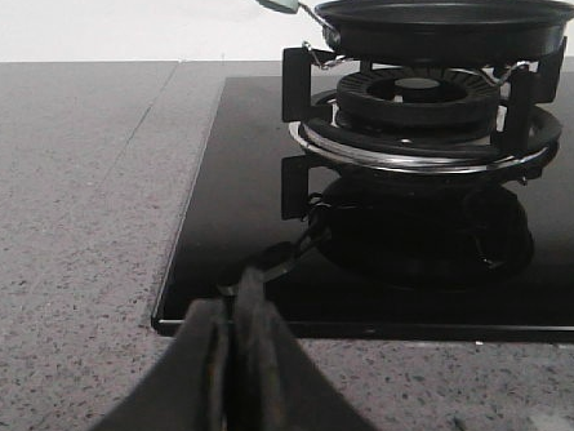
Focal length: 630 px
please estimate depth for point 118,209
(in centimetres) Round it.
It's 36 centimetres away.
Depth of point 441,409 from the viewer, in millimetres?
Its depth is about 216 millimetres.
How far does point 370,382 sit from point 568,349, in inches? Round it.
Roughly 3 inches in a straight line.
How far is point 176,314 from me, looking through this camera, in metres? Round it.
It's roughly 0.26 metres from the lens.
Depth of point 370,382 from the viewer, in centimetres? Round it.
23 centimetres from the camera.
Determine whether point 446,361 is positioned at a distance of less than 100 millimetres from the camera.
No.
